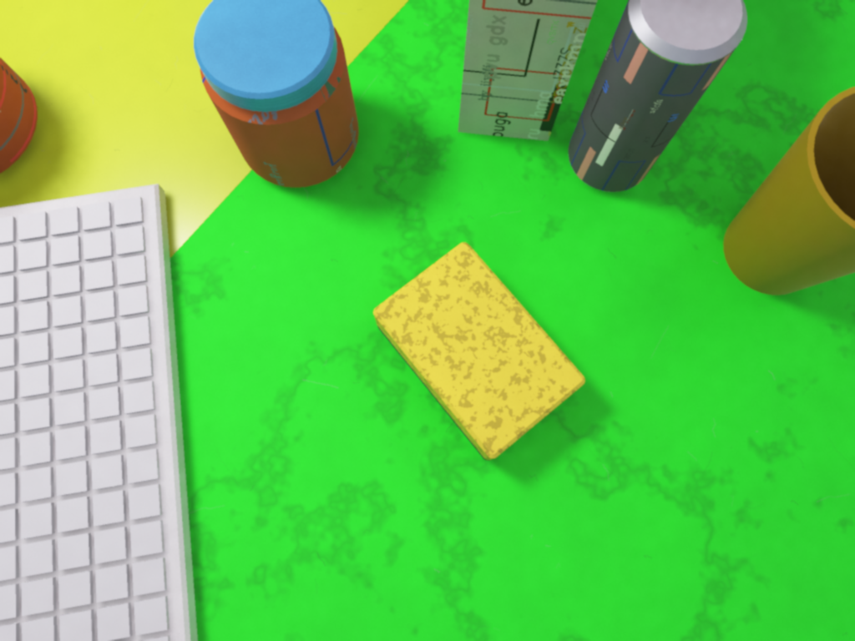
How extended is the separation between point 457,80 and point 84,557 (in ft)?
1.18

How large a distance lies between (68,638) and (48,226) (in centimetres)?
23.1

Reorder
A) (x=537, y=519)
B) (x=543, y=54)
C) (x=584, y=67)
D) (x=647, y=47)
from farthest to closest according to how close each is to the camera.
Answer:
(x=584, y=67)
(x=537, y=519)
(x=543, y=54)
(x=647, y=47)

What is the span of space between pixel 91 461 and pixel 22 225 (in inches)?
5.89

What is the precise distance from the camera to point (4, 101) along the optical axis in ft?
1.24

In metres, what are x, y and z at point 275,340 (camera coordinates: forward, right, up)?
(0.380, -0.091, -0.012)

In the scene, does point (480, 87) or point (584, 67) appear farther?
point (584, 67)

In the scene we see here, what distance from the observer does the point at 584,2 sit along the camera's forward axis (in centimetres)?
29.5

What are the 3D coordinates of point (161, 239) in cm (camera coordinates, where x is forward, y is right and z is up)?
(38.2, -16.0, 4.8)

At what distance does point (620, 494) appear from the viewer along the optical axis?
0.36m

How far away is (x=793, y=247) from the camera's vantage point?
322 mm

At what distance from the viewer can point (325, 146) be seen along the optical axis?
0.37 meters

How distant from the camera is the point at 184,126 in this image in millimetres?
415

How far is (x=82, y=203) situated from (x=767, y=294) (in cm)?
42.1

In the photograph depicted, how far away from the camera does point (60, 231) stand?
1.242 ft

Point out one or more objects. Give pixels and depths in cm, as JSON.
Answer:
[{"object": "jar", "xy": [280, 86], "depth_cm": 31.1}, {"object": "can", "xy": [650, 85], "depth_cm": 29.8}]

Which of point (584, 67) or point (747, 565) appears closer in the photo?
point (747, 565)

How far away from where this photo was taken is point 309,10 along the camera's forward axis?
0.32 m
